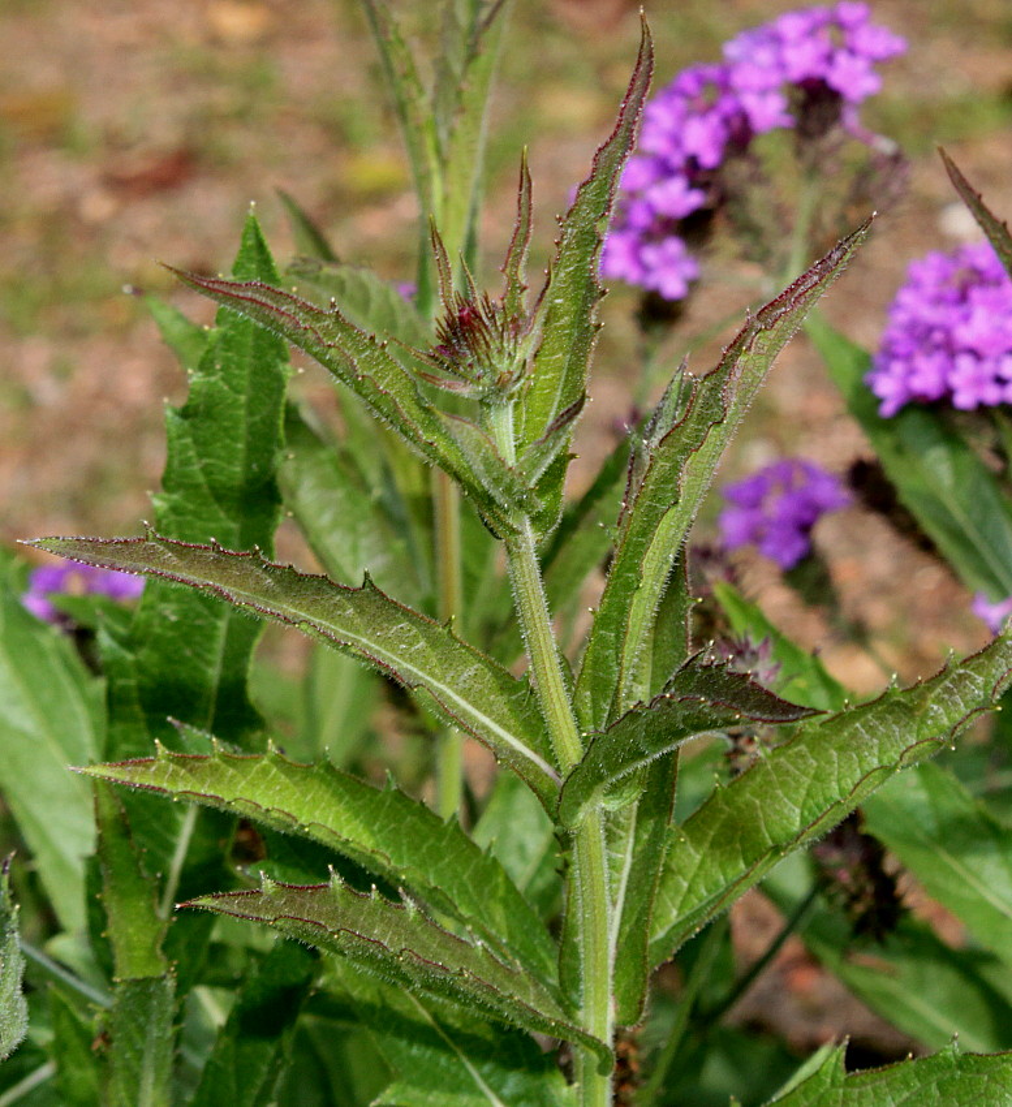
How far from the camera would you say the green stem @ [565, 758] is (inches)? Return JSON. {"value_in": 13.8}
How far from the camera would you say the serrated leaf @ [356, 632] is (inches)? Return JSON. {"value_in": 13.4}
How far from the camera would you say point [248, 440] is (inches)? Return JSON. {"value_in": 17.2}
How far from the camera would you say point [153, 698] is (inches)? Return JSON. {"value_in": 17.8}
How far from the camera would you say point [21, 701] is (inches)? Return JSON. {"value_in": 20.7}
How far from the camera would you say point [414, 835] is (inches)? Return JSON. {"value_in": 14.8}
